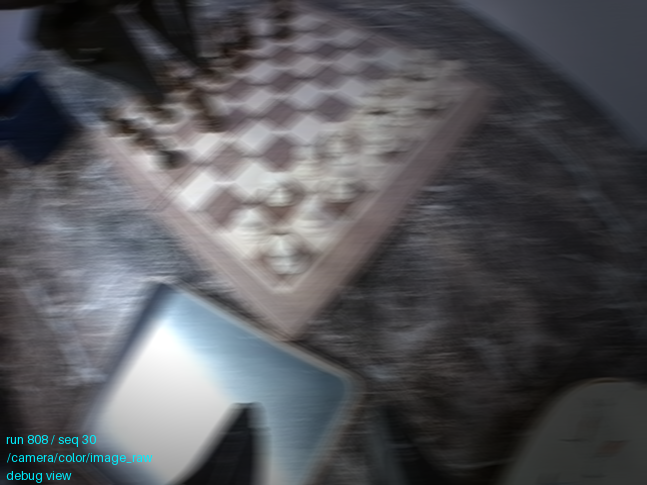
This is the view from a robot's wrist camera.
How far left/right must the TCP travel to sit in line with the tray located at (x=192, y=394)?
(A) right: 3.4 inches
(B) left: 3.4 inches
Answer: B
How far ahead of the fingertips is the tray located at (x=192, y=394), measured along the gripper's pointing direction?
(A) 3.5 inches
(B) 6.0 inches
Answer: A
